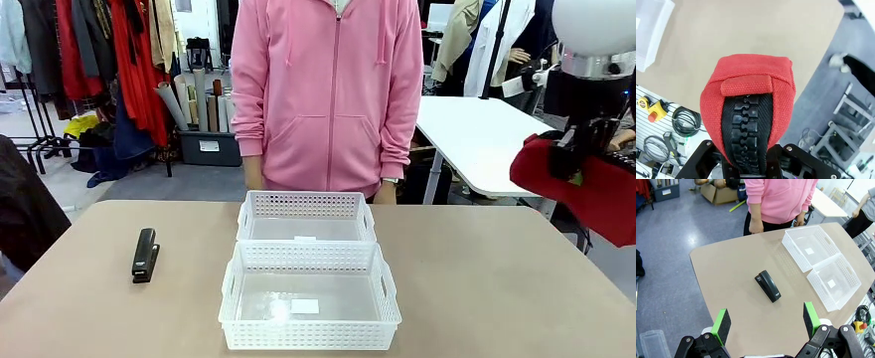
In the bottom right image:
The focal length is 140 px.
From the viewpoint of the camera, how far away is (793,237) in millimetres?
680

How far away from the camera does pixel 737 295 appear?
471 mm

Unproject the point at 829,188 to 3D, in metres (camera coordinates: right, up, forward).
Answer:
(2.358, 2.663, 3.328)

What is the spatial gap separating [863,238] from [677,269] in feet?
14.52

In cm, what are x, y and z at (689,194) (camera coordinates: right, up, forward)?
(-132.1, 151.3, 215.6)

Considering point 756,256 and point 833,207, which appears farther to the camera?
point 833,207

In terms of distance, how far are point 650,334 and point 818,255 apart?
1.55 meters

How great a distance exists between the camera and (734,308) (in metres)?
0.44

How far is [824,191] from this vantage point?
11.665ft

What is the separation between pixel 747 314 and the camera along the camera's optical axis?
1.455 ft

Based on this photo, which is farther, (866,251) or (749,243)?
(866,251)

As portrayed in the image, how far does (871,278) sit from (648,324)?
6.677ft

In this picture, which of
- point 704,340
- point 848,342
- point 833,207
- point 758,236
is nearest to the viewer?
point 848,342

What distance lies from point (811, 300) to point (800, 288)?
0.07 meters

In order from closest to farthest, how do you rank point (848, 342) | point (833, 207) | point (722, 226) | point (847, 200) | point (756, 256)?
1. point (848, 342)
2. point (756, 256)
3. point (833, 207)
4. point (722, 226)
5. point (847, 200)

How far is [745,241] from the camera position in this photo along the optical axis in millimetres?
603

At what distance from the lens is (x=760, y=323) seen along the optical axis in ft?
1.44

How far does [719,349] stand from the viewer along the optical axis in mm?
82

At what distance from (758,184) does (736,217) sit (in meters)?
1.56

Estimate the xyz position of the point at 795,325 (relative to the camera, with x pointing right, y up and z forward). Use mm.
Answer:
(146, -203, 463)

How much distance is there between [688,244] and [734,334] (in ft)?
5.00

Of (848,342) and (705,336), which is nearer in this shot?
(848,342)

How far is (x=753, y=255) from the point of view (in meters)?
0.57
